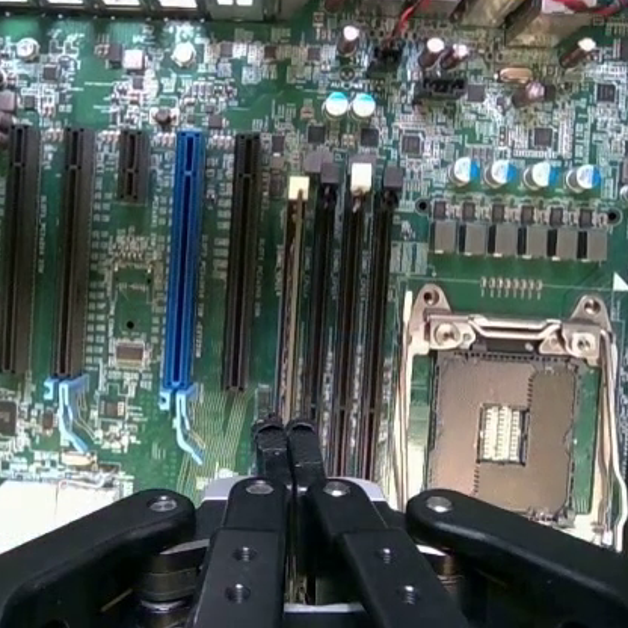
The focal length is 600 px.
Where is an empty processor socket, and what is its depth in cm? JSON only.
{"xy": [503, 426], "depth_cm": 20.9}
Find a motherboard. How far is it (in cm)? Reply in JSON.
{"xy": [120, 298], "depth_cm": 21.8}
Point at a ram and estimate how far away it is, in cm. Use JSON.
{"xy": [292, 298], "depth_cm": 21.1}
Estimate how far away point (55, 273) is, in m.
0.22
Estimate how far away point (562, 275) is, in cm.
20.8
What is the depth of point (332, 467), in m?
0.21
